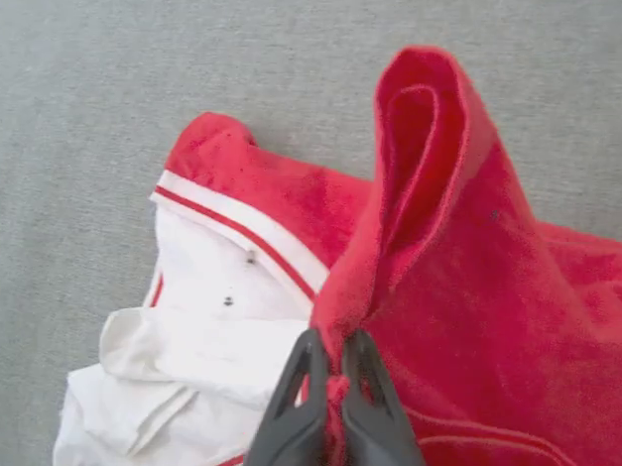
I'm checking: the garment at (x=595, y=321) further than 6 centimetres from the camera? Yes or no?
Yes.

Tell me the distance from the viewpoint to the point at (x=594, y=134). Answer in centimetres.
18.4 centimetres.

Figure out whether the point at (x=586, y=111) or the point at (x=14, y=30) is nearer the camera.
The point at (x=586, y=111).

How far away from the viewer does the point at (x=56, y=296) sit? Answer in centimetres.
27.8 centimetres.

What's nearer the camera in this picture, the point at (x=86, y=162) or the point at (x=589, y=374)?
The point at (x=589, y=374).

What is the depth value of the point at (x=40, y=329)? Answer in centimetres.
27.7 centimetres.

